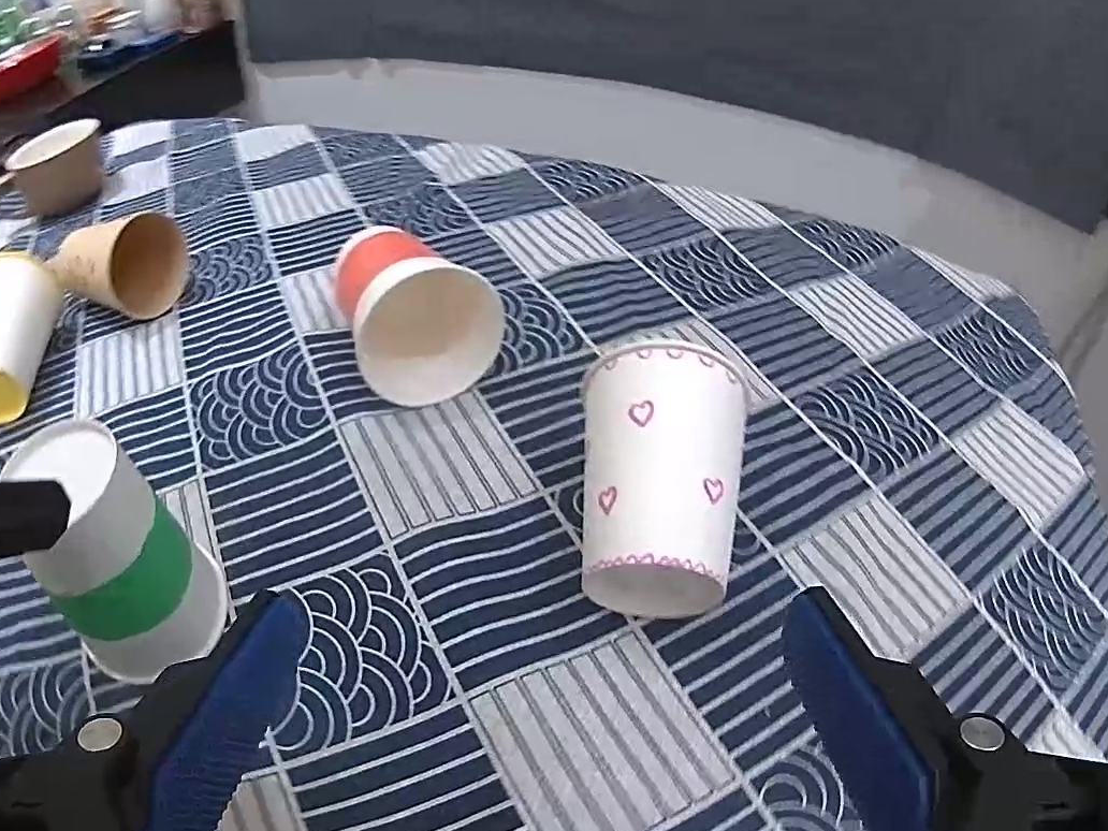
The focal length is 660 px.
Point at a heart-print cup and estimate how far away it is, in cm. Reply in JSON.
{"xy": [668, 405], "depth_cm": 24.2}
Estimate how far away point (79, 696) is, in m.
0.208
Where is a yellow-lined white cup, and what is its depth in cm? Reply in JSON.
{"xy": [11, 303], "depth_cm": 30.4}
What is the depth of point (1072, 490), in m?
0.288
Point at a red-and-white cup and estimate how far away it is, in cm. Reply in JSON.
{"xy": [423, 318], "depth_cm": 30.3}
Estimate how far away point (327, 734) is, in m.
0.212
